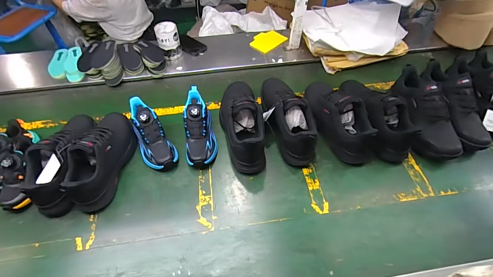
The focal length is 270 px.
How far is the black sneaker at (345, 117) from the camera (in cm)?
81.8
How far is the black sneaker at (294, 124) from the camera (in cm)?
81.6
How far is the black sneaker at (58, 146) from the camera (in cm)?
71.5
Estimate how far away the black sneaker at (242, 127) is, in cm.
80.1
